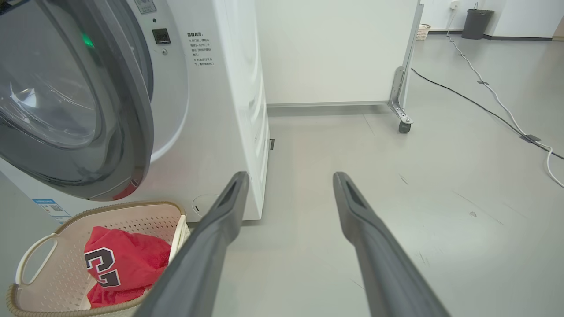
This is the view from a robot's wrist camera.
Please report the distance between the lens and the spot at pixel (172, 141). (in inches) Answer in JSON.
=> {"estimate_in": 16.0}
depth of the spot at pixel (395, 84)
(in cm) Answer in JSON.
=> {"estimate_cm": 92.3}
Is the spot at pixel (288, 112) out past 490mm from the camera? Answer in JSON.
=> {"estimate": true}
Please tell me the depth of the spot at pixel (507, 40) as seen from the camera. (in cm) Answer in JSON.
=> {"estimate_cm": 217.2}
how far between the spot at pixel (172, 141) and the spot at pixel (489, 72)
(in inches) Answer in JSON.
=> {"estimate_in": 81.1}
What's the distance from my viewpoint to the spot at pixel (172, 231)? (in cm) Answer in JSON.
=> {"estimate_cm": 52.8}
